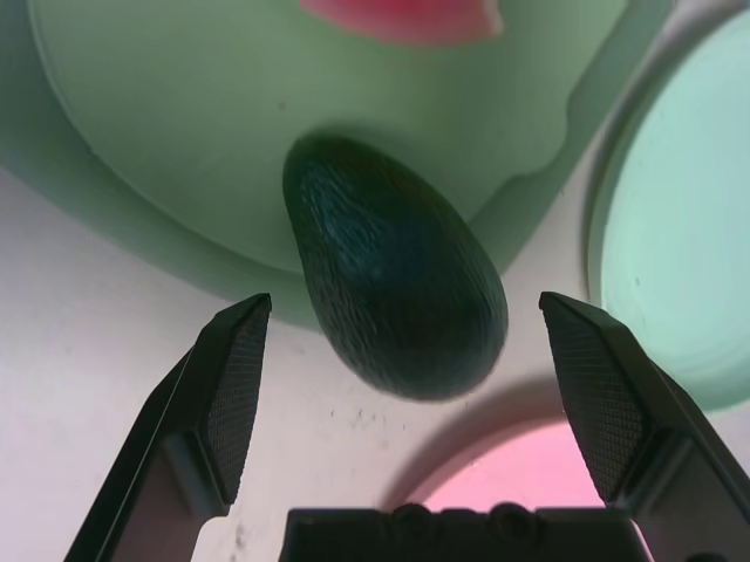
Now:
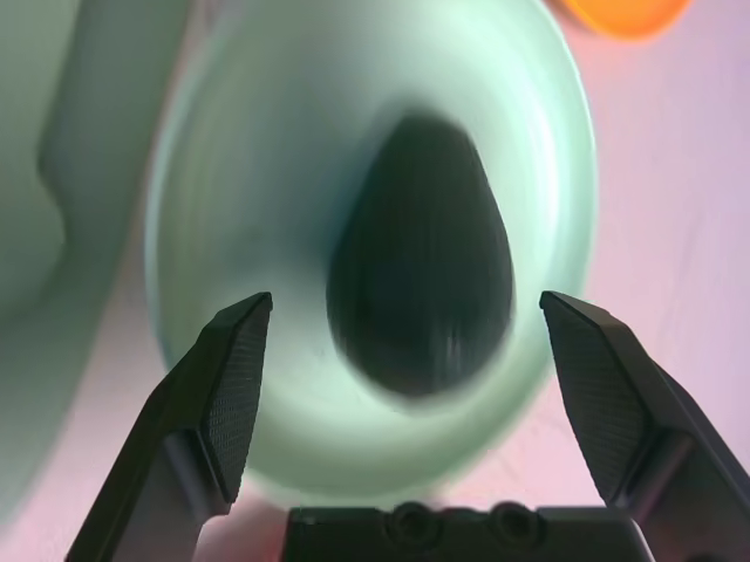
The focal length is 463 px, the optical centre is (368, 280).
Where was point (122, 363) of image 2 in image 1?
[534, 231]
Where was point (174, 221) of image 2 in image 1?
[591, 153]
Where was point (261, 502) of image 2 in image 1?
hidden
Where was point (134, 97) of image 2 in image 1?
[602, 71]
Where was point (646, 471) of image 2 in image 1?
on the gripper
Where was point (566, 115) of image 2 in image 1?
out of view
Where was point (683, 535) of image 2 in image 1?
on the gripper
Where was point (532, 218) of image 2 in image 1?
out of view
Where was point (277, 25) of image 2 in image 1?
[691, 43]
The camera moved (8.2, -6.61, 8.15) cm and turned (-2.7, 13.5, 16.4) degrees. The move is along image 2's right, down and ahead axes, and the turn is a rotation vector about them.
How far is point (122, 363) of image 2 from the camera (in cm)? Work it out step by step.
Match in image 1: (534, 231)
Lens distortion: small
Corrected for the turn = (534, 231) rotated by (2.7, -13.5, -16.4) degrees = (398, 184)
Disparity in x = 398 − 122 = 276 px
Pixels from centre = 398 − 368 = 30 px
Depth = (focal length × move right − pixels from centre × move ahead) / disparity = (463 × 8.2 − 30 × 8.15) / 276 = (3796.6 − 244.5) / 276 = 3552.1 / 276 = 12.9 cm
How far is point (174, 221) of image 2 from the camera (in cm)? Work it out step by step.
Match in image 1: (591, 153)
Lens distortion: small
Corrected for the turn = (591, 153) rotated by (2.7, -13.5, -16.4) degrees = (428, 99)
Disparity in x = 428 − 174 = 254 px
Pixels from centre = 428 − 368 = 60 px
Depth = (focal length × move right − pixels from centre × move ahead) / disparity = (463 × 8.2 − 60 × 8.15) / 254 = (3796.6 − 489) / 254 = 3307.6 / 254 = 13.0 cm
